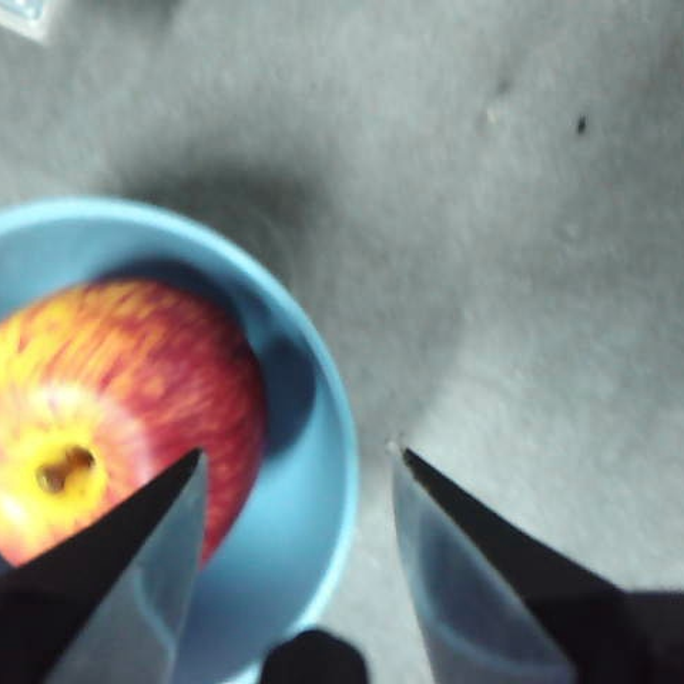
hmm, the apple near x=110, y=419... left of my hand or right?
(1) left
(2) right
Answer: (1)
Is the bowl near x=329, y=413 at a distance of less than 1 centimetre from the tips of the gripper fingers?
(1) No
(2) Yes
Answer: (1)
How far away from the viewer does the apple near x=110, y=419 sit?
(1) 90 centimetres
(2) 48 centimetres
(3) 26 centimetres
(4) 14 centimetres
Answer: (4)
